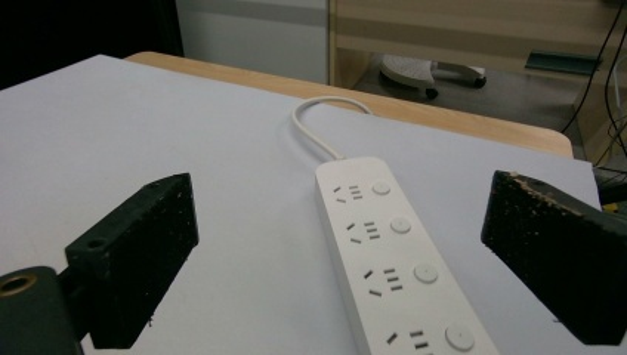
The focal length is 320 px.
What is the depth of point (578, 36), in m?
1.106
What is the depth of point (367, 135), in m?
0.389
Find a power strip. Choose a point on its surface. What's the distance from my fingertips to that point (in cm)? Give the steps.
Where the fingertips would meet: at (338, 195), depth ~ 11.2 cm
Power strip: at (411, 317), depth ~ 18.6 cm
Forward = object depth - fingertip depth = 18.6 - 11.2 = 7.4 cm
Right of the fingertips ~ 4.9 cm
Down from the fingertips ~ 7.5 cm
Straight-line distance = sqrt(forward**2 + right**2 + down**2) = sqrt(7.4**2 + 4.9**2 + 7.5**2) = 11.6 cm
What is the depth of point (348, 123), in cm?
41.2
